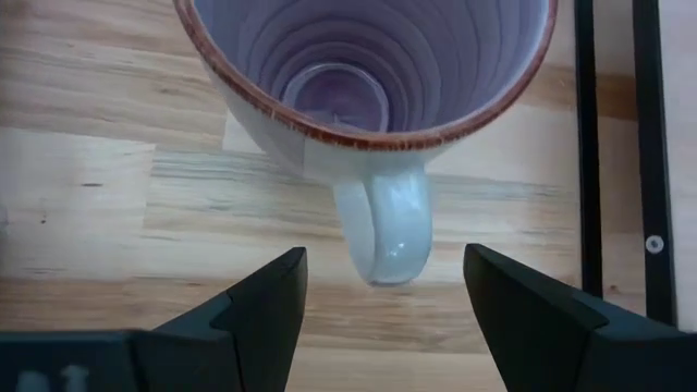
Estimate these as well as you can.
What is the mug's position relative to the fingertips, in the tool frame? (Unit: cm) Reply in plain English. In gripper coordinates, the offset from the fingertips to the mug is 0.7 cm left, 5.1 cm up and 7.6 cm forward.
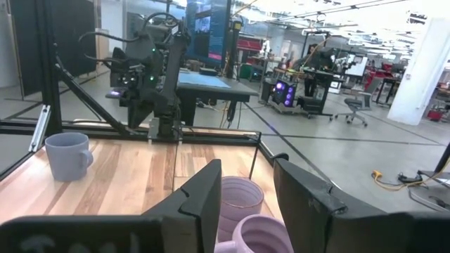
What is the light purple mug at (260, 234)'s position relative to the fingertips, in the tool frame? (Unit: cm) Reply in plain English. In gripper coordinates, the offset from the fingertips to the light purple mug at (260, 234) is 3.8 cm right, 19.6 cm down and 15.0 cm forward.
